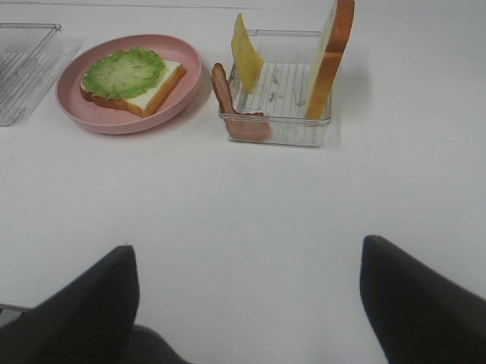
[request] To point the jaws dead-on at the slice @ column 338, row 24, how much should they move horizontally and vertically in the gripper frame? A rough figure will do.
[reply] 108 mm right / 70 mm up
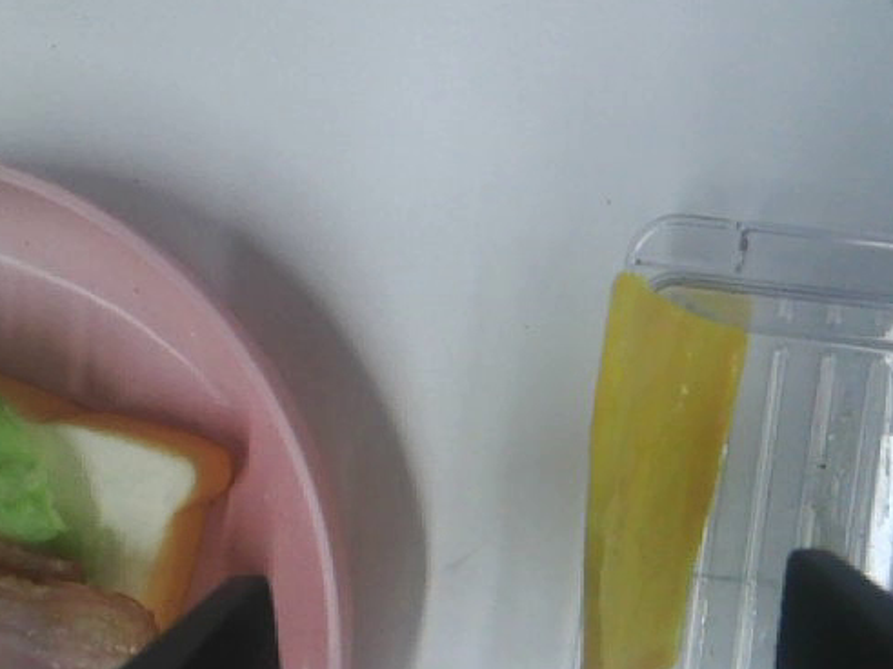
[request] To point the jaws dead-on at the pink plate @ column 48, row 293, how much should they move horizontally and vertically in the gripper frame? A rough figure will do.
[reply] 107 mm left / 17 mm up
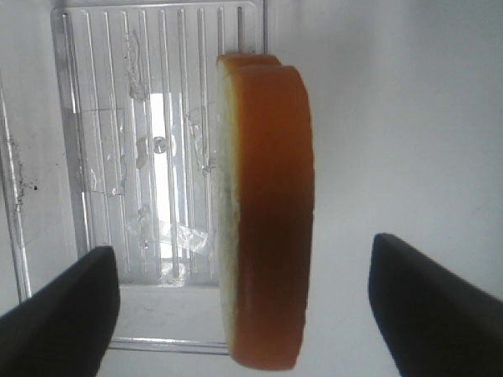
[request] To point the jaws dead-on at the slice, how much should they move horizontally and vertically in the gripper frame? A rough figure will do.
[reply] 7 mm right / 28 mm up
